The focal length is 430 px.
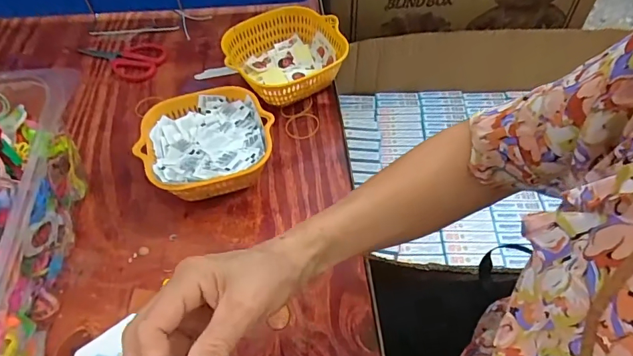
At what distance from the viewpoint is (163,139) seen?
50.3 cm

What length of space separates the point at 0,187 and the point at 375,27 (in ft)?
2.22

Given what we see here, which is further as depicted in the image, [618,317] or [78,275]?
[78,275]

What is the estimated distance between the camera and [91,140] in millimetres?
555

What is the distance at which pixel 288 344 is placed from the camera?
1.317 ft

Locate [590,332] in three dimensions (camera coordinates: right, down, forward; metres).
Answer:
(0.144, 0.081, 0.224)

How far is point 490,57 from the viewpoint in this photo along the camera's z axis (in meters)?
0.89

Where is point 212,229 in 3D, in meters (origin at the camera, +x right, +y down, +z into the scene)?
(-0.116, 0.057, 0.476)

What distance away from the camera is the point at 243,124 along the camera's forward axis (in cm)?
50.3

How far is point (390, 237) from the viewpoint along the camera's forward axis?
349 millimetres

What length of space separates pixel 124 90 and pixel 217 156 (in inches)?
10.06

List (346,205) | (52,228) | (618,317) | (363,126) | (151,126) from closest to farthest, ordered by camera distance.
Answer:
(618,317) → (346,205) → (52,228) → (151,126) → (363,126)

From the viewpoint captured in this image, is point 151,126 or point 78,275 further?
point 151,126

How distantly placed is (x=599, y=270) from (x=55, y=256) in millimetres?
461

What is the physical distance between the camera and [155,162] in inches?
18.75

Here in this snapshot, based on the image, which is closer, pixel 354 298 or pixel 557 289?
pixel 557 289

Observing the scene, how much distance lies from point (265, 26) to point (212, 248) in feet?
1.07

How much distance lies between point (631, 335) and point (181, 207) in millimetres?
427

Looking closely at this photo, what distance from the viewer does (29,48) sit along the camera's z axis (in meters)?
0.68

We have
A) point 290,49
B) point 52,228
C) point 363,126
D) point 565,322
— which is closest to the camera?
point 565,322

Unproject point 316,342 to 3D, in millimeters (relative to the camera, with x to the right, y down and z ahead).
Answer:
(0, 156, 403)

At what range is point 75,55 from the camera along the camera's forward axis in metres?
0.66

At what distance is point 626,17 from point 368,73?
136.1cm
